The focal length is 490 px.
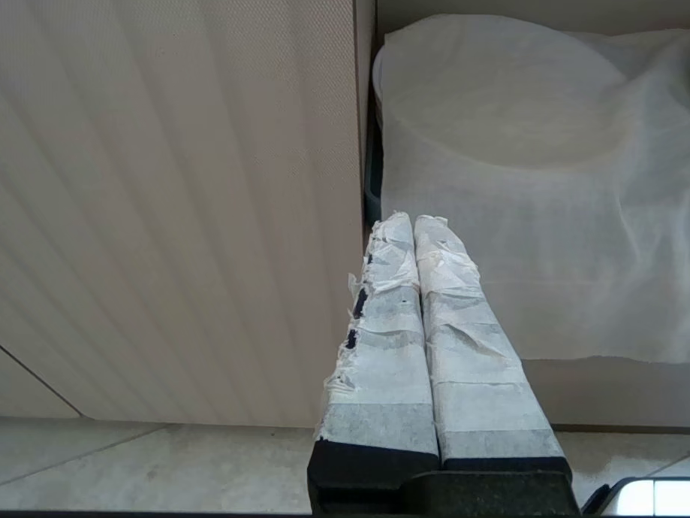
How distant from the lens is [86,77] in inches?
10.59

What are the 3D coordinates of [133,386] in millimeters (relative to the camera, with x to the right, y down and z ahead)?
(-246, 150, 582)

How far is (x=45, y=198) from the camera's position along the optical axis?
0.346m

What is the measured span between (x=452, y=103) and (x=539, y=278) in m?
0.167

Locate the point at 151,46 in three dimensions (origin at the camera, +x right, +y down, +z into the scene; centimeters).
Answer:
(-9.7, -10.7, 25.2)

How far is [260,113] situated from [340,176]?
0.205 ft

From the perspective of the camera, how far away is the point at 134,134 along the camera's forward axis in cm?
29.7

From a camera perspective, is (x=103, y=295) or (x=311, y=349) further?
(x=311, y=349)

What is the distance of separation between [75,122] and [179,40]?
92mm

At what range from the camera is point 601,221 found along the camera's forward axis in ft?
1.179

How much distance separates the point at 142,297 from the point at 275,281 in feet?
0.410

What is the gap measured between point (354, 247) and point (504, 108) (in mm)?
189

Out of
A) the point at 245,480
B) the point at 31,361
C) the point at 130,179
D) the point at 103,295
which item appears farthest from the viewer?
the point at 245,480

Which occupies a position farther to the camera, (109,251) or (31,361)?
(31,361)

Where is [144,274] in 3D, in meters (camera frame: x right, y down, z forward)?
(-0.163, 0.013, 0.408)

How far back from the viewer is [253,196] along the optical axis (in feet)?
1.079

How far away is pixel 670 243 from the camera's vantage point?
0.361 metres

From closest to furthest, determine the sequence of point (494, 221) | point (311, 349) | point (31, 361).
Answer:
point (494, 221) → point (311, 349) → point (31, 361)

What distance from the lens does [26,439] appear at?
72.6 cm

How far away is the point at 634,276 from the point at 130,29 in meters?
0.385

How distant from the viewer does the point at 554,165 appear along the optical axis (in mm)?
365

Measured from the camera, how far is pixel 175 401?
1.999 ft
